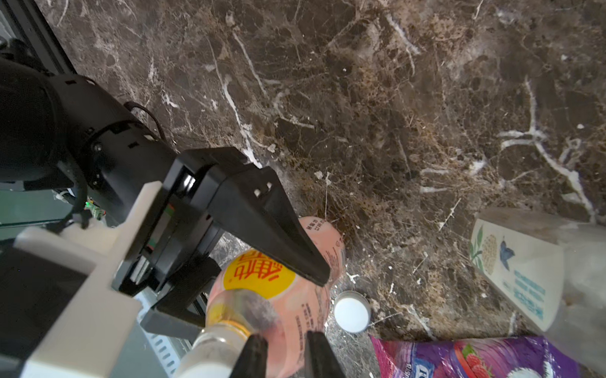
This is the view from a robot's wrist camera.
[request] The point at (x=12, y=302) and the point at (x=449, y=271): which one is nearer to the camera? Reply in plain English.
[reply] Should be the point at (x=12, y=302).
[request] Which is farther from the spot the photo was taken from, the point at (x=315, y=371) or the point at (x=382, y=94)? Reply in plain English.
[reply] The point at (x=382, y=94) is deeper.
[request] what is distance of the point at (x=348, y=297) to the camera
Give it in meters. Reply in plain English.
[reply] The point at (x=348, y=297) sits about 0.278 m away.
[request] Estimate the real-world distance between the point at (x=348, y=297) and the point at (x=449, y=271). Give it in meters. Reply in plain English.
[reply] 0.103 m or so.
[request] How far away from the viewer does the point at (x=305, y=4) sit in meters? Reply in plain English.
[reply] The camera is 0.283 m from the point at (x=305, y=4).
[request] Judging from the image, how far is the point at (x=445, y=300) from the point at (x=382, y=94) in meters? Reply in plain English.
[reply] My estimate is 0.204 m.
